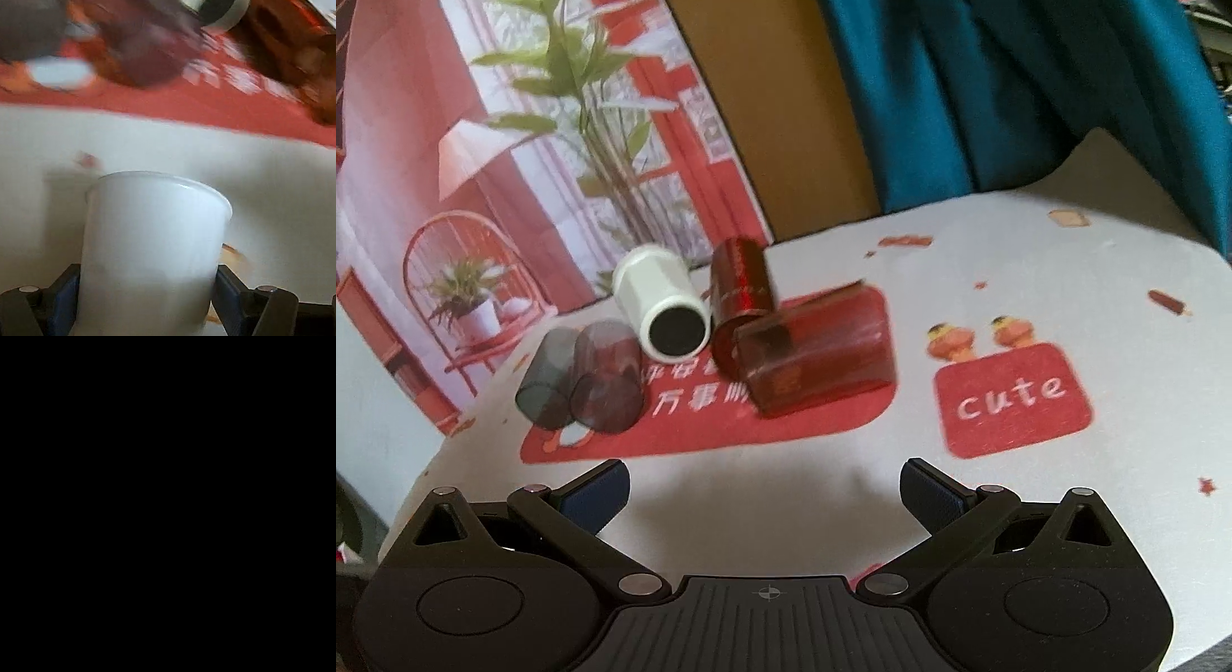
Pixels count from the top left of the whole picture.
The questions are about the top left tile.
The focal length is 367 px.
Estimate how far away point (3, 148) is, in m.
0.203
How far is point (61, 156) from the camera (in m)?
0.206
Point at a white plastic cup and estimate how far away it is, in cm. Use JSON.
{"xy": [153, 246], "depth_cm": 11.8}
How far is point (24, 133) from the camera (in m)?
0.211
